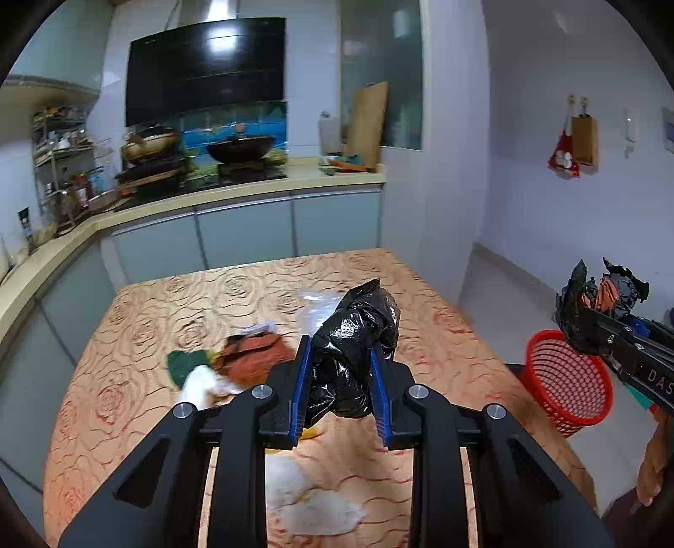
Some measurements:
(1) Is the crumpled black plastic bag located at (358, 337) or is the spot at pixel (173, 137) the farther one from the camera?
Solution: The spot at pixel (173, 137).
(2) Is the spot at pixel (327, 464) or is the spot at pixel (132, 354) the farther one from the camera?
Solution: The spot at pixel (132, 354).
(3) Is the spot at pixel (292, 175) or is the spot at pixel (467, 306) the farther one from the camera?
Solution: The spot at pixel (467, 306).
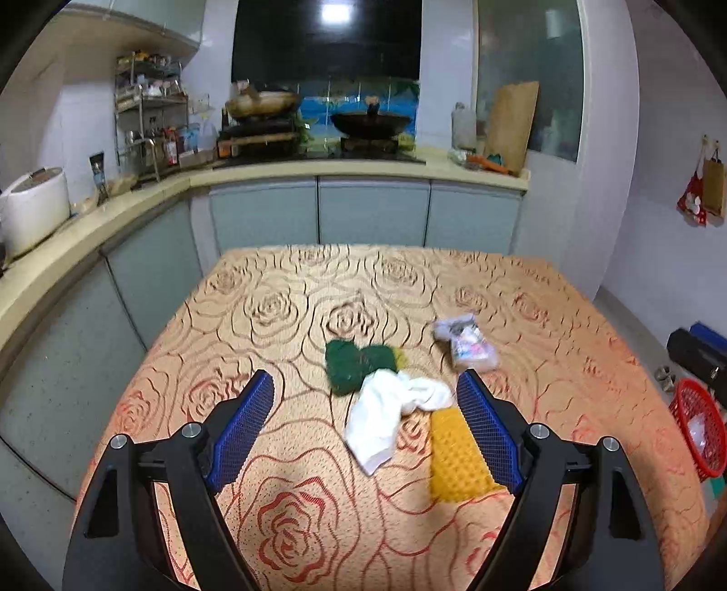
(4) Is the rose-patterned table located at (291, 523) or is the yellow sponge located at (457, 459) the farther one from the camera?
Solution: The yellow sponge.
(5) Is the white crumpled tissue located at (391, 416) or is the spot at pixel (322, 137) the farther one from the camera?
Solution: The spot at pixel (322, 137).
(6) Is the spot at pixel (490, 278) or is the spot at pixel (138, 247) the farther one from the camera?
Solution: The spot at pixel (138, 247).
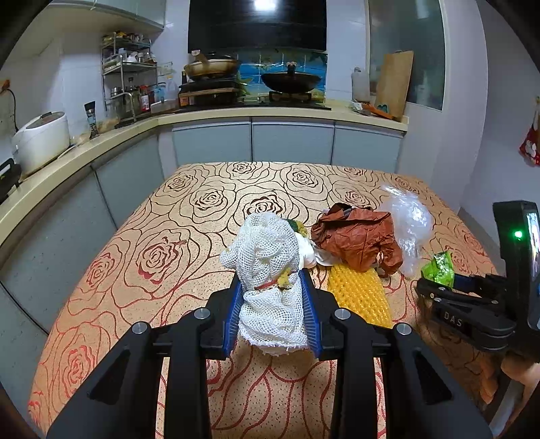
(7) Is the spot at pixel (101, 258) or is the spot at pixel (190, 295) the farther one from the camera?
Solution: The spot at pixel (101, 258).
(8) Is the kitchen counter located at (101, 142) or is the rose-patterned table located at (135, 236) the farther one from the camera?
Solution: The kitchen counter.
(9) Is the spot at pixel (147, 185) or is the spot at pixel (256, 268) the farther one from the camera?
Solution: The spot at pixel (147, 185).
